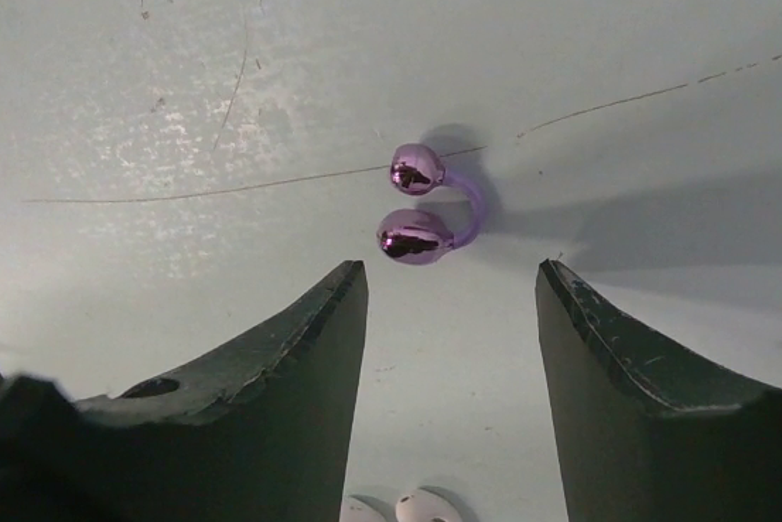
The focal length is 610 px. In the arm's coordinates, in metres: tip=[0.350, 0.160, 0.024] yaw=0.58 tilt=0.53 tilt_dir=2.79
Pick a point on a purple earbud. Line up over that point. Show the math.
Purple earbud: pixel (416, 238)
Spot straight below the gripper: (465, 249)
Error right in the picture ≈ -0.011 m
Error up in the picture ≈ 0.006 m
Picture right, in the arm's axes = (cos(yaw), sin(yaw)) = (cos(0.58), sin(0.58)) = (0.836, 0.548)
Picture up, in the arm's axes = (-sin(yaw), cos(yaw)) = (-0.548, 0.836)
Move = error right * picture right + error up * picture up = -0.011 * (0.836, 0.548) + 0.006 * (-0.548, 0.836) = (-0.012, -0.001) m
New position = tip + move = (0.350, 0.160) + (-0.012, -0.001) = (0.338, 0.159) m
Distance to move = sqrt((-0.012)^2 + (-0.001)^2) = 0.012 m
Lined up before the move (within 0.02 m)? 0.012 < 0.02, so yes
